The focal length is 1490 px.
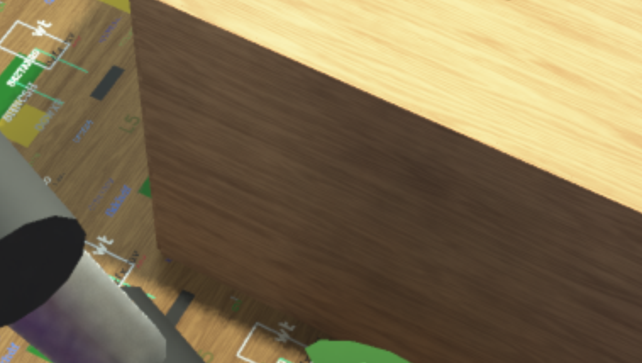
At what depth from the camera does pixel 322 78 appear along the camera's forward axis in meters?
1.07

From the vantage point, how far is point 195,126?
1.20m

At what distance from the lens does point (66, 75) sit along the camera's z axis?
1.53m

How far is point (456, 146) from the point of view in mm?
1050

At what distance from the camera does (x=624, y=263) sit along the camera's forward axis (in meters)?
1.06

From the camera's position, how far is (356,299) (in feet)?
4.24

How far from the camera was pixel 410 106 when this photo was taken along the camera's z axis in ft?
3.44

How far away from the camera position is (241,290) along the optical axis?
1.39 metres
